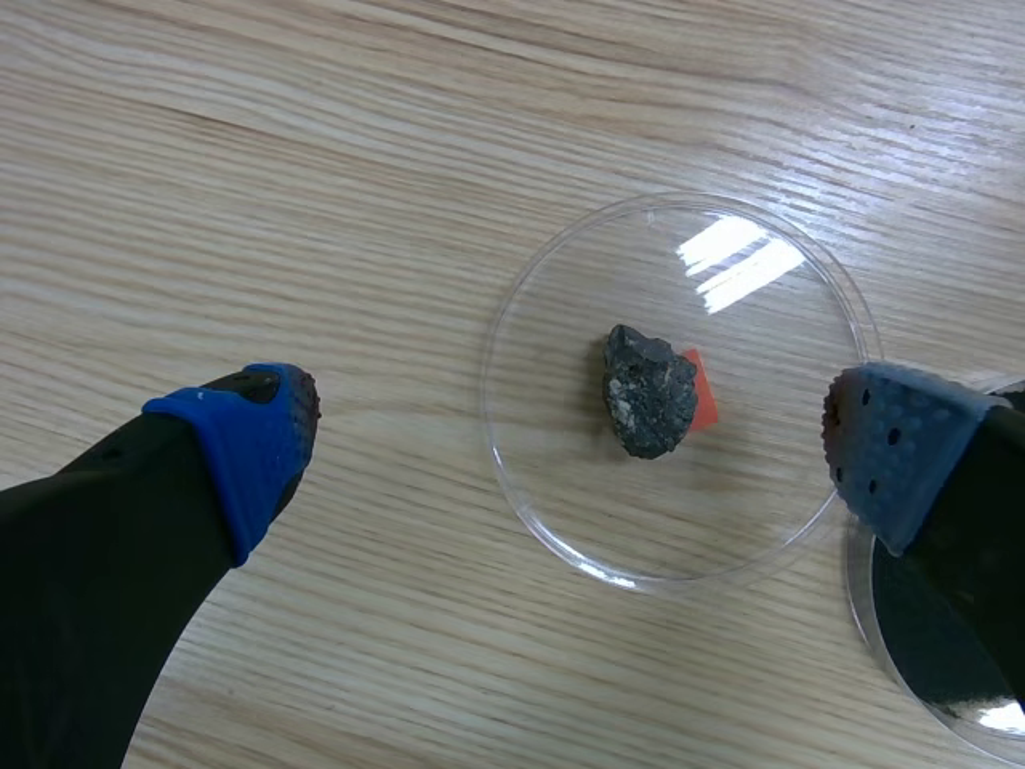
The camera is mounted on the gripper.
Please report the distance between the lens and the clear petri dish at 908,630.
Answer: 152 mm
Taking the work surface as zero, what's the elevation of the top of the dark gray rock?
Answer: 23 mm
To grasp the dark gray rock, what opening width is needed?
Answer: 20 mm
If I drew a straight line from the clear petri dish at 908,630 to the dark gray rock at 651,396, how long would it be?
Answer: 88 mm
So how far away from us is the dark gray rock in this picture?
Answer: 139 mm
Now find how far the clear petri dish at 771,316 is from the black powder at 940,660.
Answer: 93 mm
